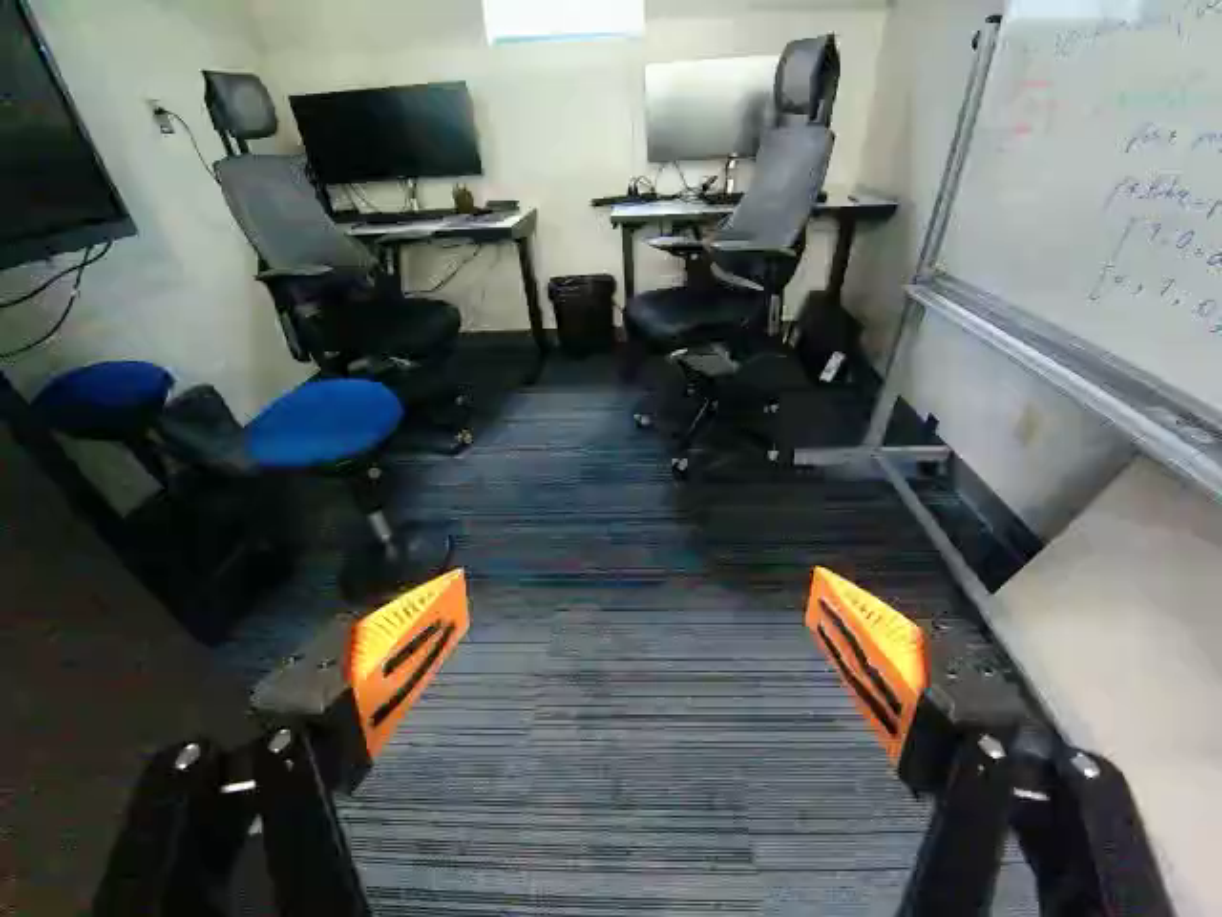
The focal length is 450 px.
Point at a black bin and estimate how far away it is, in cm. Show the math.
Pixel: (583, 300)
Endpoints: (581, 275), (586, 353)
Size in pixels = √((586 - 581)² + (353 - 275)²) = 78 px
True size ≈ 41.5 cm
Distance = focal length · true size / size in pixels = 450 · 41.5 / 78 = 239.4 cm
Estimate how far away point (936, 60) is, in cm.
159.9
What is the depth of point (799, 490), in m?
1.567
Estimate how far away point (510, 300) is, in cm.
273.1
